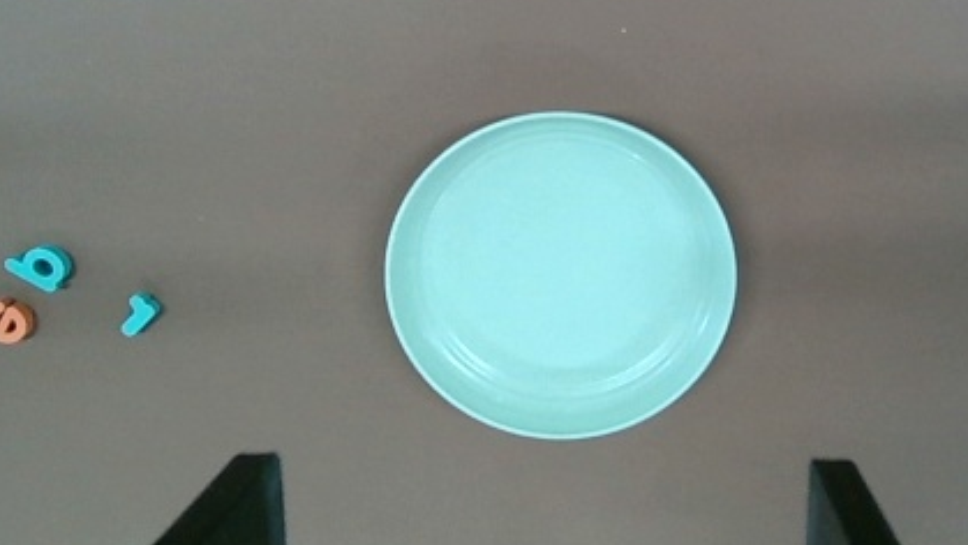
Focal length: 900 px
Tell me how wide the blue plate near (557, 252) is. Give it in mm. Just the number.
197
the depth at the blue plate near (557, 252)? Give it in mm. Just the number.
522
